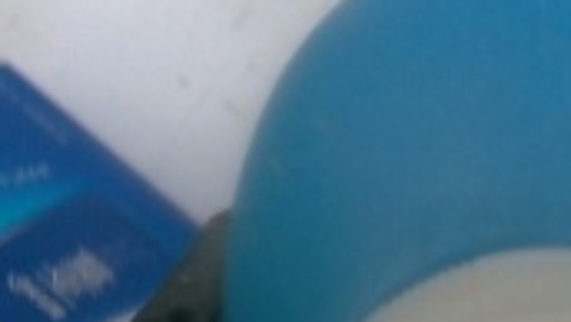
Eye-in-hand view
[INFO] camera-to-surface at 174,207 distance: 38.2 centimeters
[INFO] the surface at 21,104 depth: 36.9 centimeters
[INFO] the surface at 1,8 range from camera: 39.2 centimeters
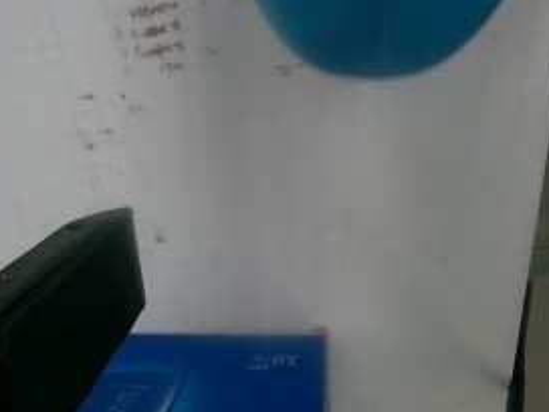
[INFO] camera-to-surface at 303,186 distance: 28.8 centimeters
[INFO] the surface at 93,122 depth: 29.0 centimeters
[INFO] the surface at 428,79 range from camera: 25.5 centimeters
